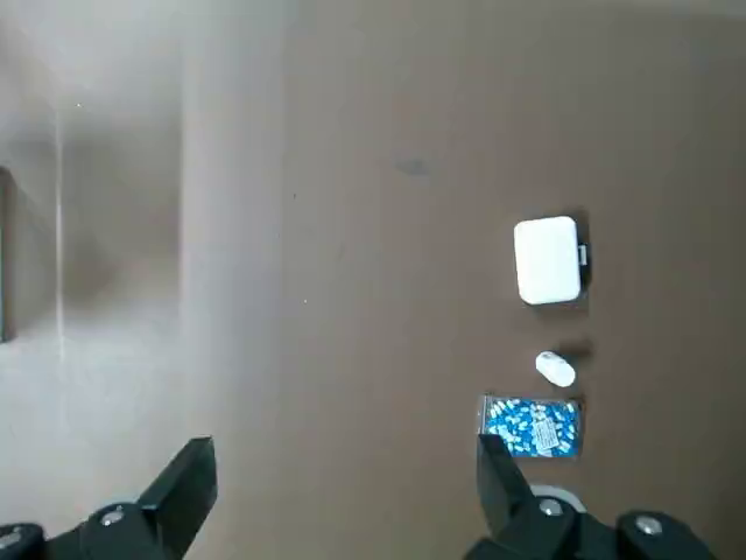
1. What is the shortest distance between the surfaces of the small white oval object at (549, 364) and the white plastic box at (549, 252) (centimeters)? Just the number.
7.1
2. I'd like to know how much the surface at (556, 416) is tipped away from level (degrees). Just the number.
6
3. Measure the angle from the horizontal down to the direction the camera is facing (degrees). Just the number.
84
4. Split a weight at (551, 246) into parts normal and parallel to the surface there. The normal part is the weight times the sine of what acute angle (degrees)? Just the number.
82
